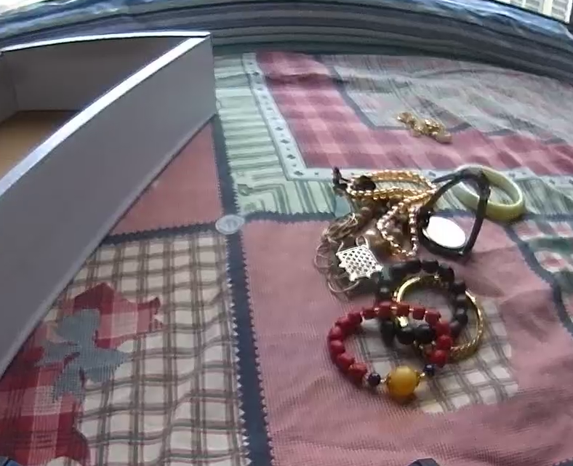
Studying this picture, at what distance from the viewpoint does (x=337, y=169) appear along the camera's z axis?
39.7 cm

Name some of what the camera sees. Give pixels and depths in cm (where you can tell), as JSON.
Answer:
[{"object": "gold bangle", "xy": [469, 335]}, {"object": "pale green bangle", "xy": [502, 193]}, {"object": "patchwork cloth", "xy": [361, 448], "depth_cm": 20.9}, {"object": "black watch", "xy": [451, 227], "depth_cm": 35.4}, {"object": "red bead bracelet", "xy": [350, 347]}]

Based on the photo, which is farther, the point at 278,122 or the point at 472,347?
the point at 278,122

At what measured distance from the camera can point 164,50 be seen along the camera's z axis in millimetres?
461

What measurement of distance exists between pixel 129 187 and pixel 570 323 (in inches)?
14.60

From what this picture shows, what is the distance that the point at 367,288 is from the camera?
30.5cm

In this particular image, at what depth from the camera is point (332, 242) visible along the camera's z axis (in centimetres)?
33.1

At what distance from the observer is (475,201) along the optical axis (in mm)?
390

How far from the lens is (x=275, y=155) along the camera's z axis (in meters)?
0.438

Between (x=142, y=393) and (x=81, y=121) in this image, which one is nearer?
(x=142, y=393)

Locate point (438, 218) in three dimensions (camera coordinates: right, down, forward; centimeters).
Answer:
(12.7, -1.6, 36.0)

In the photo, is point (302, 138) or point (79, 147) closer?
point (79, 147)

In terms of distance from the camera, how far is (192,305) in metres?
0.284

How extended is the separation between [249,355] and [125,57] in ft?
1.286

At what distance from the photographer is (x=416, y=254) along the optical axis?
0.336 m

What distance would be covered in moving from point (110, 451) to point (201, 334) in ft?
0.300

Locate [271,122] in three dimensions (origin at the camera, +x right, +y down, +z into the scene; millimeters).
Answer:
(-14, -126, 500)

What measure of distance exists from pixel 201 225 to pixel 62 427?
0.619ft
